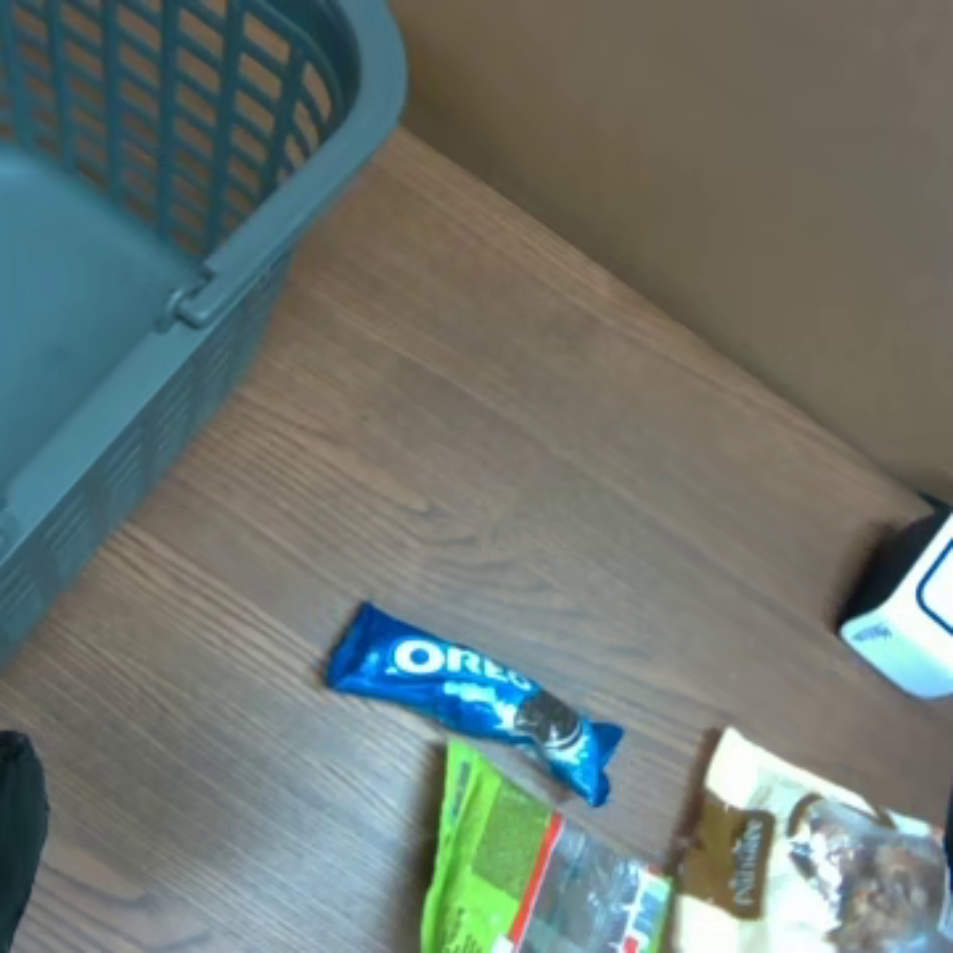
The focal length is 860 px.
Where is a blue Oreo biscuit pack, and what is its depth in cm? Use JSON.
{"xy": [395, 663], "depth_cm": 51.9}
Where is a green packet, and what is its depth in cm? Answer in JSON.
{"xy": [538, 890], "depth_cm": 49.8}
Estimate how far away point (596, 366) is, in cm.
66.9
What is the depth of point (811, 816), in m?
0.602
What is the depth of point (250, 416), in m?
0.573
